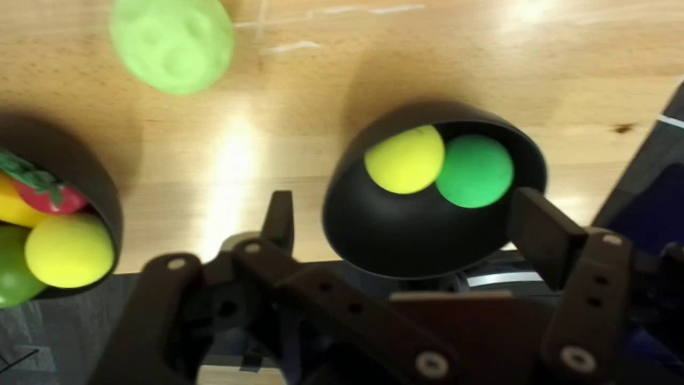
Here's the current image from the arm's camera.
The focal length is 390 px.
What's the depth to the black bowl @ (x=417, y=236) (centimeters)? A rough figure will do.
approximately 37 centimeters
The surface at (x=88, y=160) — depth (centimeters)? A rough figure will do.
approximately 29 centimeters
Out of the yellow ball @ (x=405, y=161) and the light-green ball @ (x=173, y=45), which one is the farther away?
the yellow ball
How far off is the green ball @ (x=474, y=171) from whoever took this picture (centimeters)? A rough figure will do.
approximately 30 centimeters
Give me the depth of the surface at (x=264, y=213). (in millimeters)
approximately 379 millimeters
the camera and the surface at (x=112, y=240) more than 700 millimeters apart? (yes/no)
no
